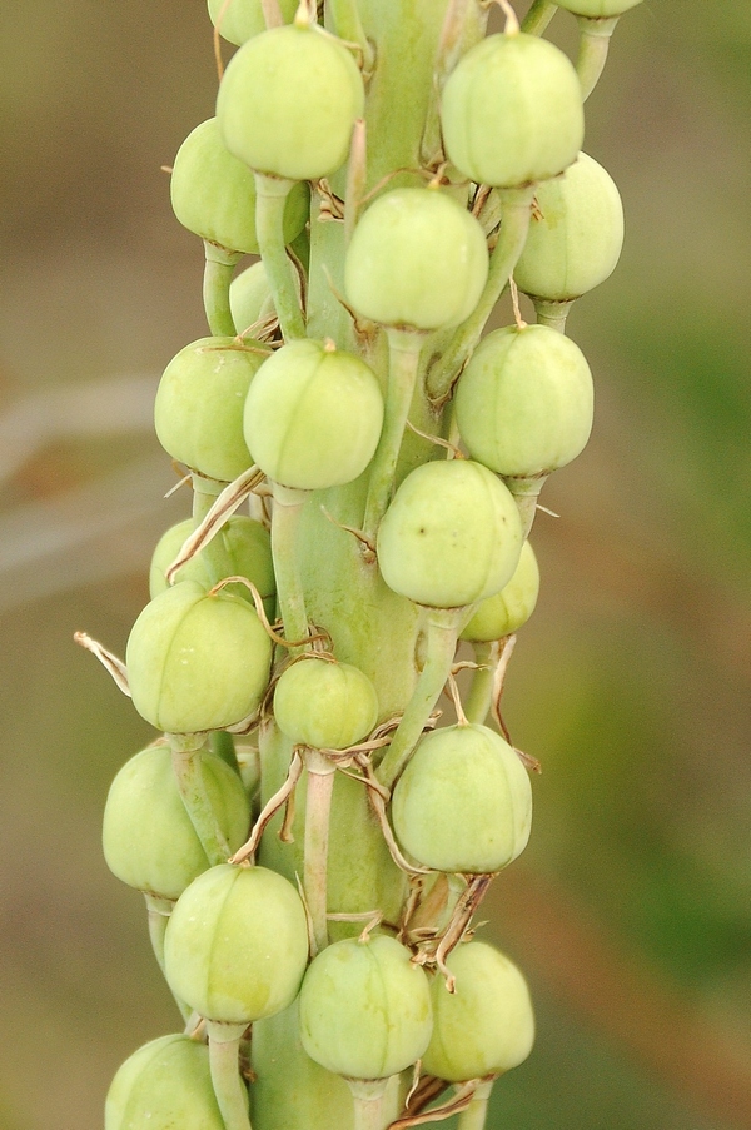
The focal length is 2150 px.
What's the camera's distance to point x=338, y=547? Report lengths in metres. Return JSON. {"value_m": 0.149}
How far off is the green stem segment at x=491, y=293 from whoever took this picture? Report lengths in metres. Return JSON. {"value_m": 0.140}
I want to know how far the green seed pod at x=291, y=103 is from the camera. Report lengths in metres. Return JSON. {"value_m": 0.131}
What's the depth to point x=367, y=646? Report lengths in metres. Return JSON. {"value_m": 0.151}
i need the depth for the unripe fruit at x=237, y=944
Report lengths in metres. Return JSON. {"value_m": 0.142}
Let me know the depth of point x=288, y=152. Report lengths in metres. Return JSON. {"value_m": 0.132}
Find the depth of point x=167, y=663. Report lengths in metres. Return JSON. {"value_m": 0.144}
